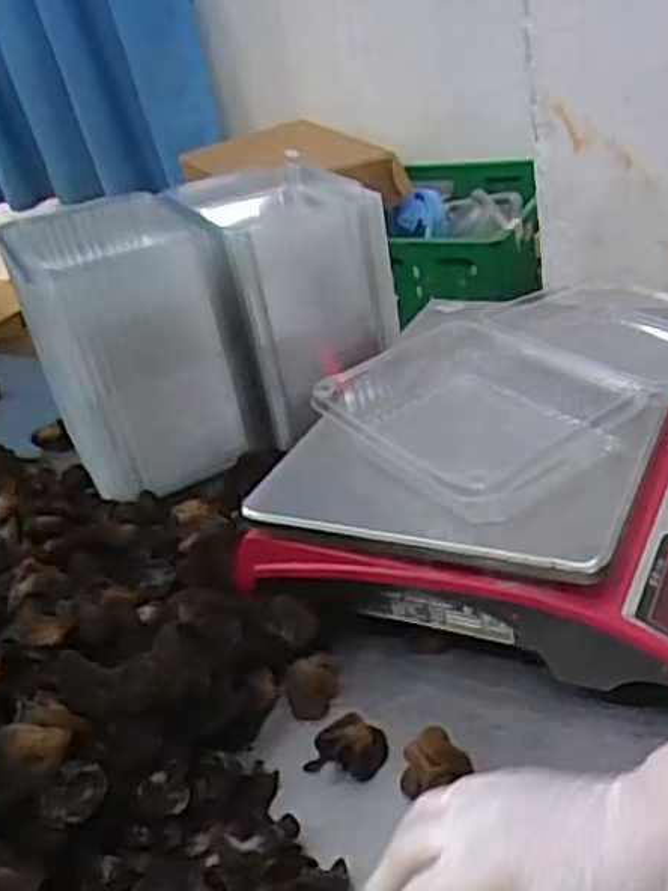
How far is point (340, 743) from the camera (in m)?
0.47
